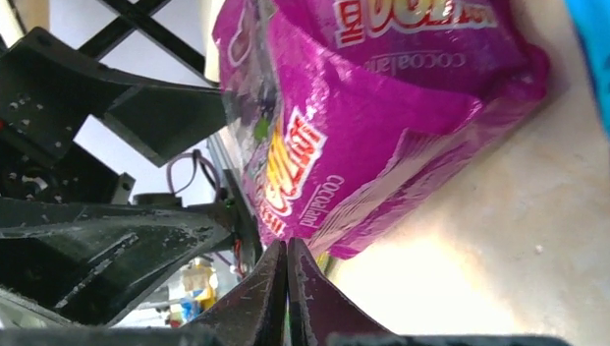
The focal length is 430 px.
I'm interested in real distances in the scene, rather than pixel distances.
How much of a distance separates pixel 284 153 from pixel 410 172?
0.121 ft

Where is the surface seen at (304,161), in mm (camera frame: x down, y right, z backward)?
(-3, 0, -121)

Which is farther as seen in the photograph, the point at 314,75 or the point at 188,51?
the point at 188,51

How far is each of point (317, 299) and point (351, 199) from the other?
0.041 metres

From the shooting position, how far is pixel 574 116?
107 mm

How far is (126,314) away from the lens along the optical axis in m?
0.186

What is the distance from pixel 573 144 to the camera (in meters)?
0.108

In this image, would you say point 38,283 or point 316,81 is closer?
point 316,81

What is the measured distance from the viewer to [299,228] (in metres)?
0.142

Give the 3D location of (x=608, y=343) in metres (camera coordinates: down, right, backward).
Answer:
(0.042, 0.074, -0.102)

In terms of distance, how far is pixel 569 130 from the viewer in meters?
0.108

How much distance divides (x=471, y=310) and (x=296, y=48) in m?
0.109

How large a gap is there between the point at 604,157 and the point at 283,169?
84 millimetres

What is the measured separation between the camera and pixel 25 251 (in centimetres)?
16.8

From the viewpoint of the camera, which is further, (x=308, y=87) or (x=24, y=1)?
(x=24, y=1)

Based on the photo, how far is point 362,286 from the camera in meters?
0.232

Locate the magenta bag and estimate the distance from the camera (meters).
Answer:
(374, 97), 0.099 meters

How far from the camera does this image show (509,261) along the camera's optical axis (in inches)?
5.15
